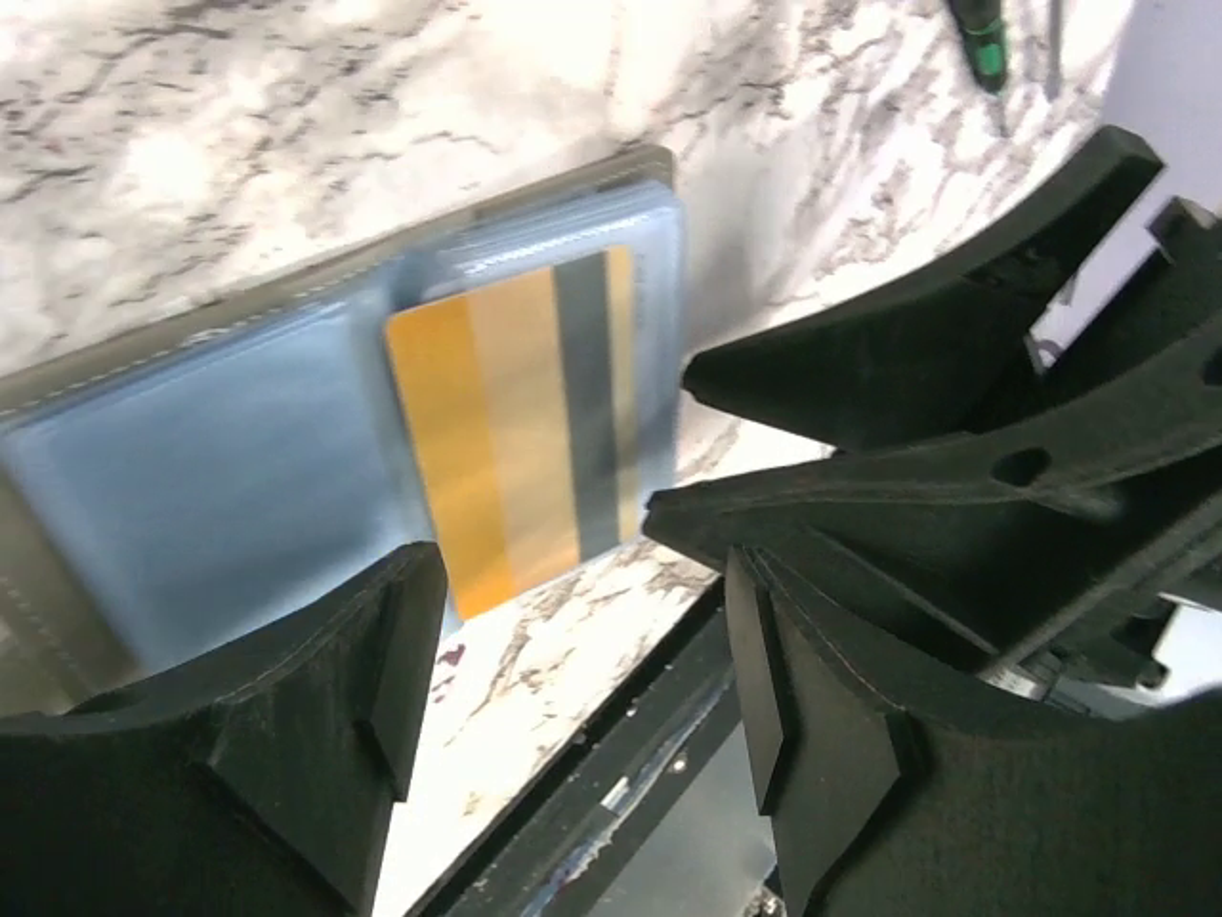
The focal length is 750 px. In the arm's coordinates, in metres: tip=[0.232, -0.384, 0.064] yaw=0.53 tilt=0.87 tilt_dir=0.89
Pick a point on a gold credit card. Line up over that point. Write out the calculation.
Gold credit card: pixel (516, 383)
Going straight down, the gripper lands at: (470, 492)
Error right in the picture ≈ 0.014 m
Error up in the picture ≈ 0.024 m
Picture right, in the arm's axes = (cos(yaw), sin(yaw)) = (cos(0.53), sin(0.53)) = (0.863, 0.506)
Picture up, in the arm's axes = (-sin(yaw), cos(yaw)) = (-0.506, 0.863)
Move = error right × picture right + error up × picture up = 0.014 × (0.863, 0.506) + 0.024 × (-0.506, 0.863) = (0.000, 0.028) m
New position = tip + move = (0.232, -0.384) + (0.000, 0.028) = (0.232, -0.356) m
Distance to move = √(0.000² + 0.028²) = 0.028 m
Lined up before the move (within 0.02 m)? 0.028 ≥ 0.02, so no
